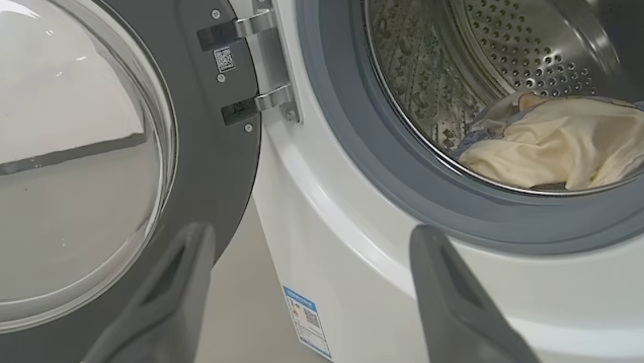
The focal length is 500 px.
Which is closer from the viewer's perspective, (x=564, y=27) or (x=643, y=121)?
(x=643, y=121)

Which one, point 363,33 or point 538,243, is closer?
point 538,243

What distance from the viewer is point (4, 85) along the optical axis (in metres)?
0.355

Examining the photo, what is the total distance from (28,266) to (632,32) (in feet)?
2.192

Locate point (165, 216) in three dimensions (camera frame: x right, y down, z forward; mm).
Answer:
(-148, 32, 456)

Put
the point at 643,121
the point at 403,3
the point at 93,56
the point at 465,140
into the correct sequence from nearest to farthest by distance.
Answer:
the point at 93,56 < the point at 643,121 < the point at 465,140 < the point at 403,3

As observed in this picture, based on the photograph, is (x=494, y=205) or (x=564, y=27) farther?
(x=564, y=27)

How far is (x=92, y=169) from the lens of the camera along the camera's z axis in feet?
1.348

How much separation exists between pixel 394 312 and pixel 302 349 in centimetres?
28.2

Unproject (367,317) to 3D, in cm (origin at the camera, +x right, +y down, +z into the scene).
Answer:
(4.9, 15.3, 55.5)

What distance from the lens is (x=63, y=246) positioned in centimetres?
42.4

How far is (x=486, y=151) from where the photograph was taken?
490 millimetres

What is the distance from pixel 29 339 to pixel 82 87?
9.46 inches

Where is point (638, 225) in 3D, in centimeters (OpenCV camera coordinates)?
(19.7, 2.8, 31.7)

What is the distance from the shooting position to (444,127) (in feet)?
2.118

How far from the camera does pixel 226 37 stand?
0.442 metres

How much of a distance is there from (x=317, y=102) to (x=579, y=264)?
259 millimetres

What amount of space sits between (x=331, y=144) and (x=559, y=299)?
0.238 m

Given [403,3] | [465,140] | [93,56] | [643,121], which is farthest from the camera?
[403,3]

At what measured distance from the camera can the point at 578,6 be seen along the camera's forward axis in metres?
0.602

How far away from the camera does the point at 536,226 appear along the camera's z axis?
0.378 metres

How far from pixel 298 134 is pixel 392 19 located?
247 millimetres

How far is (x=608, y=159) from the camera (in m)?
0.434
